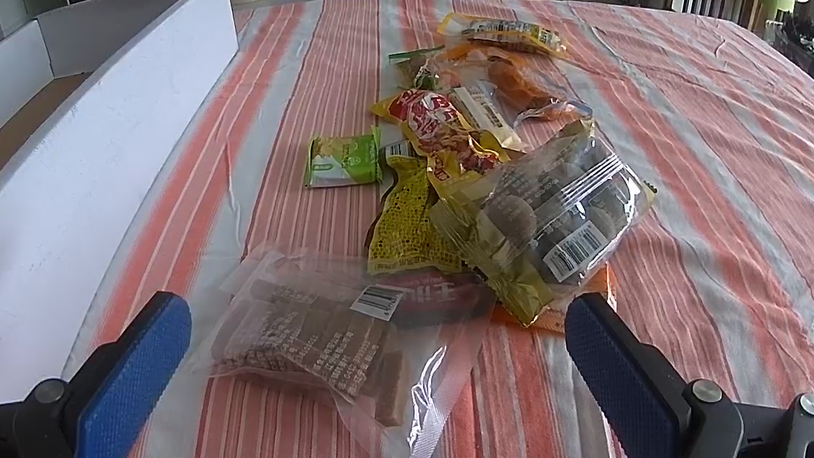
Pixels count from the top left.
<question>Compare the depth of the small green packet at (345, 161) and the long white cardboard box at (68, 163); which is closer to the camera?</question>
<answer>long white cardboard box</answer>
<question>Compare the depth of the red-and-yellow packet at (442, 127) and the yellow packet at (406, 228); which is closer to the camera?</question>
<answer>yellow packet</answer>
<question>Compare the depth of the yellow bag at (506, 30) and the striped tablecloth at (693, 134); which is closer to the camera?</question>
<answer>striped tablecloth</answer>
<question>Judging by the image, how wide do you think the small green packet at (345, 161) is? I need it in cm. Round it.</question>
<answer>5</answer>
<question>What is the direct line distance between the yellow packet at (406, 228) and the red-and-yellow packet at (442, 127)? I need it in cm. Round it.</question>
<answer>9</answer>
